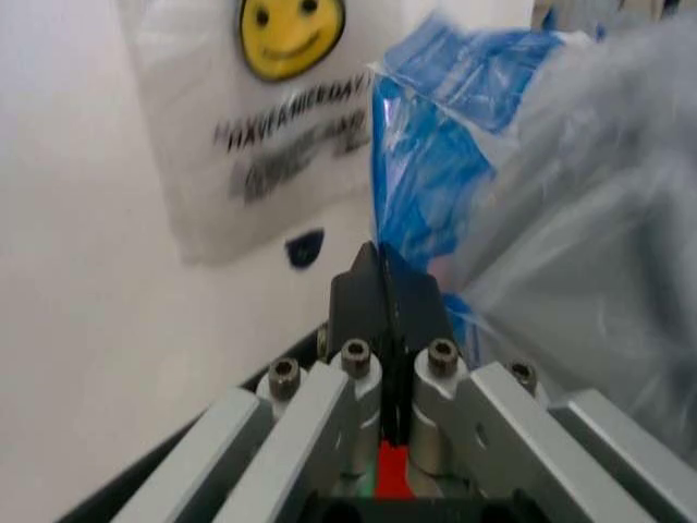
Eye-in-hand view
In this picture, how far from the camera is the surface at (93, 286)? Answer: The camera is separated from the surface at (93, 286) by 0.370 m.
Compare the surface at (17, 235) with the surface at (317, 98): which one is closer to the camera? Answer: Comparing the surface at (17, 235) and the surface at (317, 98), the smaller distance from the camera belongs to the surface at (17, 235).
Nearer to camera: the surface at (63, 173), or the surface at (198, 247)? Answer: Of the surface at (63, 173) and the surface at (198, 247), the one in front from the camera's view is the surface at (63, 173).
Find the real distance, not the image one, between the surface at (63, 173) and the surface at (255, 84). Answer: The 3D distance between the surface at (63, 173) and the surface at (255, 84) comes to 0.191 m.
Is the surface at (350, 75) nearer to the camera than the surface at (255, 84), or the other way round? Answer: Depth-wise, of the surface at (255, 84) and the surface at (350, 75), the nearer is the surface at (255, 84).
